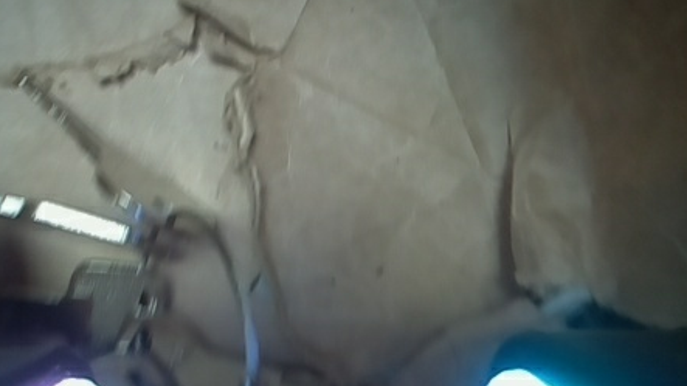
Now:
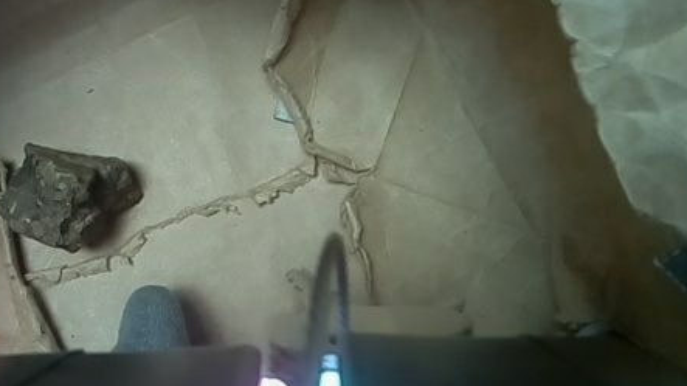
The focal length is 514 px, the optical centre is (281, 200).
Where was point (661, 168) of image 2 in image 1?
moved
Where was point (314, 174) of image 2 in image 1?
[191, 45]
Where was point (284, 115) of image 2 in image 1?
out of view
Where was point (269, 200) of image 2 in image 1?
[116, 77]
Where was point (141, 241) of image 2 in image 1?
out of view
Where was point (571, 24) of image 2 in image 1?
moved
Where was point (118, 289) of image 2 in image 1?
out of view
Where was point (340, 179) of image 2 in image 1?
[230, 57]
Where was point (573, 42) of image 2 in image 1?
moved
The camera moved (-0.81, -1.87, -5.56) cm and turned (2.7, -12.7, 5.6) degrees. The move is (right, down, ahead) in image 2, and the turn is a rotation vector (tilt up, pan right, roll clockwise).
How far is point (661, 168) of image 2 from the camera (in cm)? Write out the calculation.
In image 1: it moved, so can't triangulate
Depth ~ 6.9 cm
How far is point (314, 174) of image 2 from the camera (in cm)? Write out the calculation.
In image 1: (191, 45)
Lens distortion: small
Corrected for the turn = (191, 45) rotated by (-2.7, 12.7, -5.6) degrees = (293, 77)
Disparity in y = 77 - 174 = -97 px
Pixels from centre = 77 - 200 = -123 px
Depth = (focal length * move down - pixels from centre * move ahead) / disparity = (514 * (-1.87) - (-123) * (-5.56)) / (-97) = (-961.18 - 683.88) / (-97) = -1645.06 / (-97) = 17.0 cm
